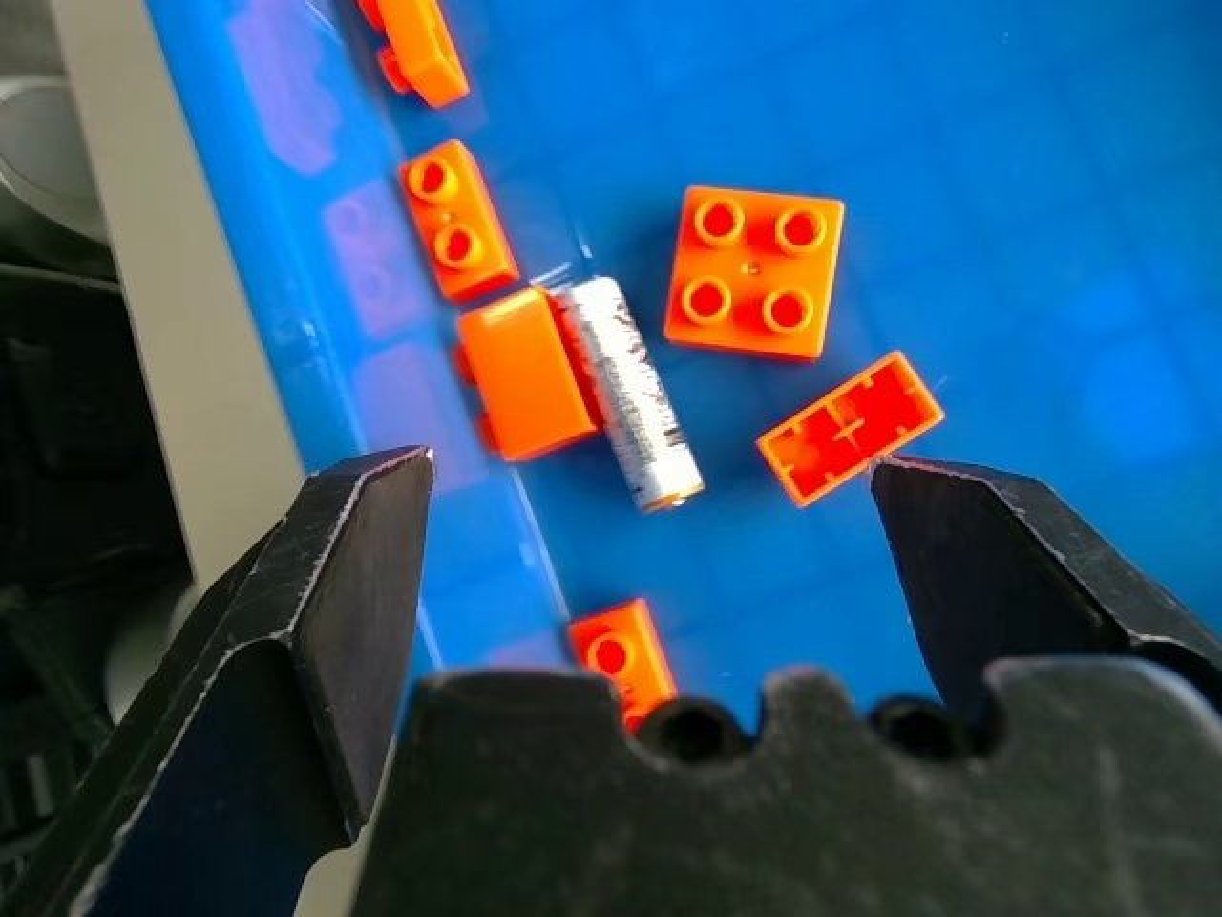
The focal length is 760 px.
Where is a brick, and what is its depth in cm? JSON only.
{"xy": [526, 373], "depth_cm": 15.1}
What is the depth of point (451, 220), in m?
0.161
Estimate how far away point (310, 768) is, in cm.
6.6
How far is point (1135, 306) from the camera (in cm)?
14.4
